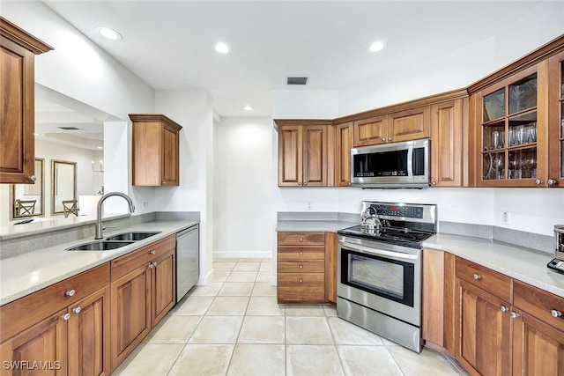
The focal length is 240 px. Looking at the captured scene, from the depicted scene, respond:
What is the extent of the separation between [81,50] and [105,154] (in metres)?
1.12

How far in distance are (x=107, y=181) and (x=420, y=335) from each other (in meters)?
3.66

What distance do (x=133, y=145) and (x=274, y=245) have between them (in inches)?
88.2

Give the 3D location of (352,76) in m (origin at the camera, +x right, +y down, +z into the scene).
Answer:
(0.90, -1.42, 3.05)

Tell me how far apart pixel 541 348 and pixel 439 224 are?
144 centimetres

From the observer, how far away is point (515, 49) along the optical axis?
208 centimetres

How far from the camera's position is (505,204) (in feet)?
7.09

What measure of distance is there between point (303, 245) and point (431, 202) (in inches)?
58.8

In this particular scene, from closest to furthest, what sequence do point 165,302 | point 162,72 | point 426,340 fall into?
point 426,340
point 165,302
point 162,72

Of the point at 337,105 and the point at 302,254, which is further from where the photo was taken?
the point at 337,105

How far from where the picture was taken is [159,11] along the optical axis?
6.35 ft

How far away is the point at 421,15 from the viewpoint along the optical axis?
198 centimetres

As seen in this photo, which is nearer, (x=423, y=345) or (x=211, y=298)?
(x=423, y=345)

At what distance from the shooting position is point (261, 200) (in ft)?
15.7

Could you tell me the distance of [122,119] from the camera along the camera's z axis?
2.83 metres

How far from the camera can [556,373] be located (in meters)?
1.21

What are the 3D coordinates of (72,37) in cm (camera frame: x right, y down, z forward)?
(-185, -133, 213)

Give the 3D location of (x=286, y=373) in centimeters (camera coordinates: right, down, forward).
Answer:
(4, 144, 186)

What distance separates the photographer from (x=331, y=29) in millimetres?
2154

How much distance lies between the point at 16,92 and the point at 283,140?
91.9 inches

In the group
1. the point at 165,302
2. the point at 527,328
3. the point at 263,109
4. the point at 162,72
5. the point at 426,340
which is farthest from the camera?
the point at 263,109

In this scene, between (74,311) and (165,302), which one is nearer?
(74,311)

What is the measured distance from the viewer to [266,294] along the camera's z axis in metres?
3.22
